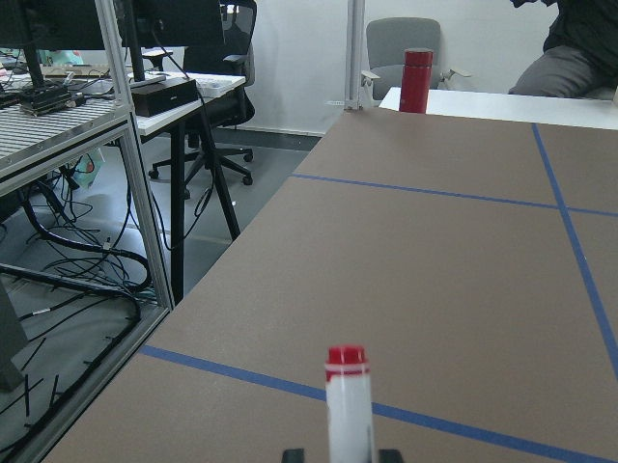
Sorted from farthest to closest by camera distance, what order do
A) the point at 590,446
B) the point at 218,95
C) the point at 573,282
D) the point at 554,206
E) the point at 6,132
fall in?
the point at 218,95, the point at 6,132, the point at 554,206, the point at 573,282, the point at 590,446

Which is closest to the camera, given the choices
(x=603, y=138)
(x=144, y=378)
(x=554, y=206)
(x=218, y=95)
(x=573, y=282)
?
(x=144, y=378)

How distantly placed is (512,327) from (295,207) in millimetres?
321

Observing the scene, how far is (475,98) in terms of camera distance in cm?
146.6

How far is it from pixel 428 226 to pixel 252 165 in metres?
2.387

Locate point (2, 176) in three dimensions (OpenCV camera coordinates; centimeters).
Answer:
(-59.3, -11.1, 86.4)

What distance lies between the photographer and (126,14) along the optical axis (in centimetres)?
141.7

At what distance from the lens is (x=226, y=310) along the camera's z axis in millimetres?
449

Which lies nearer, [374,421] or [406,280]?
[374,421]

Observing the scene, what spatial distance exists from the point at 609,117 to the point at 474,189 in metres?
0.925

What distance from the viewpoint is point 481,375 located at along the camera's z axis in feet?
1.232

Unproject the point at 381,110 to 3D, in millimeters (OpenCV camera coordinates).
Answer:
(165, -279, 1015)

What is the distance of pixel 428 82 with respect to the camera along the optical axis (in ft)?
3.357

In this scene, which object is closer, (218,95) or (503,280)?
(503,280)

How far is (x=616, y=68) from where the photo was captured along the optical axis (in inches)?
60.85

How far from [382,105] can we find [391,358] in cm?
101.9

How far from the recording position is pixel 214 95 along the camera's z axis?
5.046 ft

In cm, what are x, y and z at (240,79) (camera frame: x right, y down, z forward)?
(-26.5, -60.0, 174.5)

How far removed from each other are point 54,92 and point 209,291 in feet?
3.006

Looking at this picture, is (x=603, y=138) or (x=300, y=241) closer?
(x=300, y=241)

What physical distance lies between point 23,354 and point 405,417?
4.662 ft

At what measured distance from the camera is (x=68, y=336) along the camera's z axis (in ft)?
4.725

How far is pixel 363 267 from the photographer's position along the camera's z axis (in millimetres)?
506
